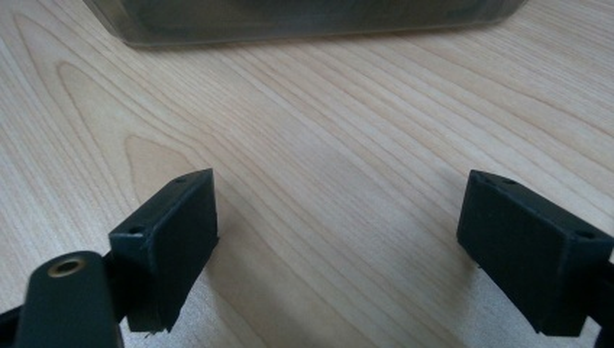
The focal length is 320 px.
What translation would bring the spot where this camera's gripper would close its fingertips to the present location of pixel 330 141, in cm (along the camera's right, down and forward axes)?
(0.0, -1.9, 0.6)

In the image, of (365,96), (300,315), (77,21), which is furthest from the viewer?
(77,21)

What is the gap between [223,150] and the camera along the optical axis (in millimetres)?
118

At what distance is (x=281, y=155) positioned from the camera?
0.381 ft

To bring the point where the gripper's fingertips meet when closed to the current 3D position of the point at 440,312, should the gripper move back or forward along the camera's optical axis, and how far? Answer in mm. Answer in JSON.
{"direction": "back", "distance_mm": 22}

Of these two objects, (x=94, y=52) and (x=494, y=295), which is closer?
(x=494, y=295)

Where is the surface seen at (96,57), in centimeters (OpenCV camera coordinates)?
(-9.6, -5.3, 14.3)

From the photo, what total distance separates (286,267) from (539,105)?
0.118m

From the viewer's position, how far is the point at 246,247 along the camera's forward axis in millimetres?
100

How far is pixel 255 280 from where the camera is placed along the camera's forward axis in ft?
0.313

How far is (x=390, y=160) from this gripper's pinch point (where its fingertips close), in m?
0.025

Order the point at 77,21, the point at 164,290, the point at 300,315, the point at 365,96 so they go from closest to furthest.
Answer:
the point at 164,290 < the point at 300,315 < the point at 365,96 < the point at 77,21

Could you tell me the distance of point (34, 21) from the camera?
0.512ft

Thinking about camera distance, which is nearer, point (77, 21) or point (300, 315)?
point (300, 315)

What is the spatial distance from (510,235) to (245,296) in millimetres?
72

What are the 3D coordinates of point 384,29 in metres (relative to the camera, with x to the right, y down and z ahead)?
(0.035, -0.064, 0.139)

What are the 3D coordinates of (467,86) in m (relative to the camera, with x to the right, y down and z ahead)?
(0.067, -0.036, 0.130)

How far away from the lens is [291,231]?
103 millimetres

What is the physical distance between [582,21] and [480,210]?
0.137 metres

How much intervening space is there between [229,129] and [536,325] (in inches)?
4.24

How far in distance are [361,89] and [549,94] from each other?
77 millimetres

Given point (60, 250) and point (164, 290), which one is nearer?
point (164, 290)

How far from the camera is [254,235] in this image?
0.102m

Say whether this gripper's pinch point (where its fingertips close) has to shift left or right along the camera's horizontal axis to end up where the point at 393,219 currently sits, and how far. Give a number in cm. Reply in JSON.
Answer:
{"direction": "right", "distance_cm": 2.0}

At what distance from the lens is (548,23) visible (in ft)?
0.484

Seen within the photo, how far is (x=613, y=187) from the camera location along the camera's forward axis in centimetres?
10.8

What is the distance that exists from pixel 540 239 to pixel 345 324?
0.054 metres
